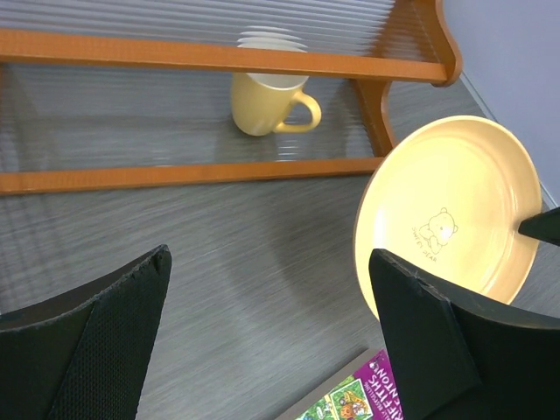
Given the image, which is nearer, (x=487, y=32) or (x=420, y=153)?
(x=420, y=153)

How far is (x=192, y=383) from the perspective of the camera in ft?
1.081

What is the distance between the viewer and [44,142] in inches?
14.59

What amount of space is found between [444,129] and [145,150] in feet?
1.041

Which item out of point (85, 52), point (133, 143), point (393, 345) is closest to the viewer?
point (393, 345)

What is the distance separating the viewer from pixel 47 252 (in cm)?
33.4

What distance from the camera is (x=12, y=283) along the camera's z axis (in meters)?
0.316

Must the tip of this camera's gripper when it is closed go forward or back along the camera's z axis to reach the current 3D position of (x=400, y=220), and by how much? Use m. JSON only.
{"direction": "forward", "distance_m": 0.152}

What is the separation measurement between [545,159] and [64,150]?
0.793m

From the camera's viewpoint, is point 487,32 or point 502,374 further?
point 487,32

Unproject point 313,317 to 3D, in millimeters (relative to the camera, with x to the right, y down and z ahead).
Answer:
(37, 120, 390)

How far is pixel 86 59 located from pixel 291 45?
7.90 inches

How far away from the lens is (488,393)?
6.9 centimetres

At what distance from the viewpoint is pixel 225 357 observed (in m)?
0.347

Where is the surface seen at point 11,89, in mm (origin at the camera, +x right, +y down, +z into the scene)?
(-302, -137, 382)

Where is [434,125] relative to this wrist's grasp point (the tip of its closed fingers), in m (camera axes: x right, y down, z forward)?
(0.124, -0.086, 0.120)

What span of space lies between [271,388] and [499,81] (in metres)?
0.707

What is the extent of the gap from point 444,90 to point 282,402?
58.0cm

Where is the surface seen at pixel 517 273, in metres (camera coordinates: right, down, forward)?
(0.224, 0.058, 0.322)

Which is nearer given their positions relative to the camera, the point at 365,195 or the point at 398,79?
the point at 365,195

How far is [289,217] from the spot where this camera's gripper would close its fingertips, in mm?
280

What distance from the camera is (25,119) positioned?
374 millimetres

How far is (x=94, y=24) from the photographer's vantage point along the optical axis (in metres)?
0.274

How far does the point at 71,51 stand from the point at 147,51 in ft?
0.176

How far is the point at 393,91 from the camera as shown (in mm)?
577

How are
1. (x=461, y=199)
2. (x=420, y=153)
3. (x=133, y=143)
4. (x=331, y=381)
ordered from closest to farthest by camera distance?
1. (x=420, y=153)
2. (x=461, y=199)
3. (x=331, y=381)
4. (x=133, y=143)

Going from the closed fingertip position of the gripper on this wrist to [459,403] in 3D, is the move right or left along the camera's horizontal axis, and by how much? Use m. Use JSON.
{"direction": "right", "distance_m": 0.045}
